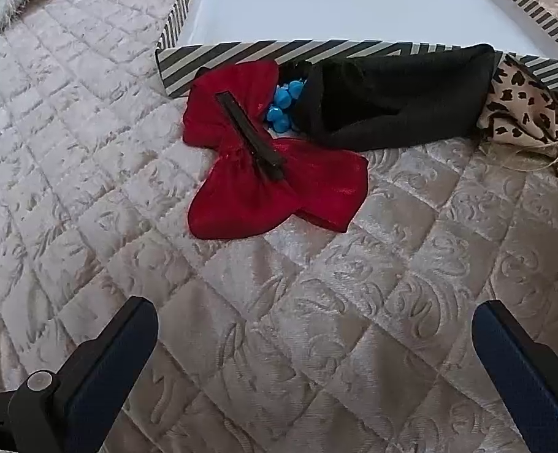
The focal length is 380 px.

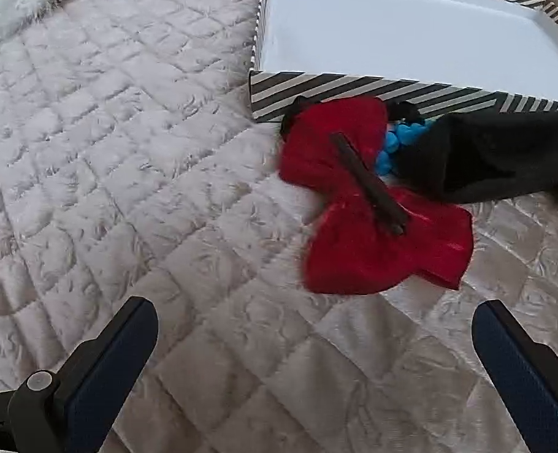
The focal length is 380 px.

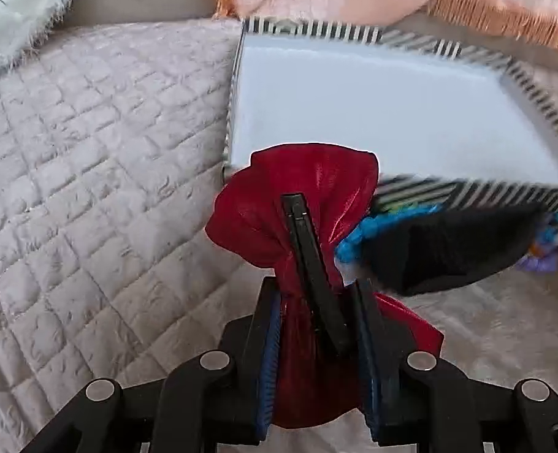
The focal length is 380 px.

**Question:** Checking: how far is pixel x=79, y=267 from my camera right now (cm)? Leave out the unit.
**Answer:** 20.2

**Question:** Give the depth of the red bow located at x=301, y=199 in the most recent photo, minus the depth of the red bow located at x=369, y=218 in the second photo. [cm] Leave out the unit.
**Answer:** -3.1

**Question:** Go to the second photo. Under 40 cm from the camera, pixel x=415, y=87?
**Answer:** Yes

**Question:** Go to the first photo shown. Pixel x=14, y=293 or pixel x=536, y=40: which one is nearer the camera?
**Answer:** pixel x=14, y=293

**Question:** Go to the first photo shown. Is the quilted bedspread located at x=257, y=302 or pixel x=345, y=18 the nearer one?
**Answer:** quilted bedspread located at x=257, y=302

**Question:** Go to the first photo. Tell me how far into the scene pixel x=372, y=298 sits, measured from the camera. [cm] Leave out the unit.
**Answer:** 14.5

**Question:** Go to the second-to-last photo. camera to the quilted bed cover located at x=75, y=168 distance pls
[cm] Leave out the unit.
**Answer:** 20.3

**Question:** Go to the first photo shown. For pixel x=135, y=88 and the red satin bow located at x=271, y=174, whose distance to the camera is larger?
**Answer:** pixel x=135, y=88

